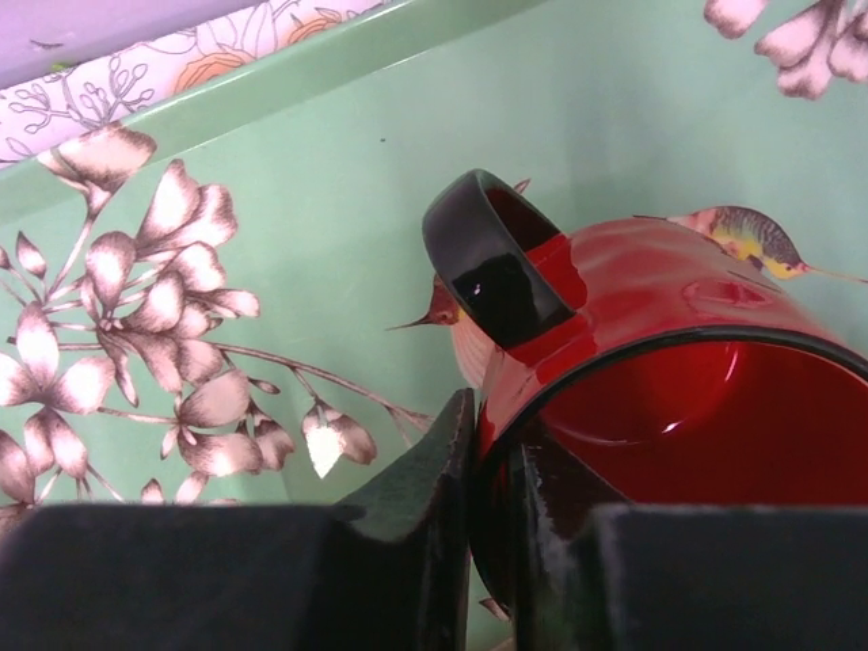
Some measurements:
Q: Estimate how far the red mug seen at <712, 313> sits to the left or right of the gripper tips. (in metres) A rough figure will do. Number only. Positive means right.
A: 0.04
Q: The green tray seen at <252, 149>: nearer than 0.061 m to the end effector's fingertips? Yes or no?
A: No.
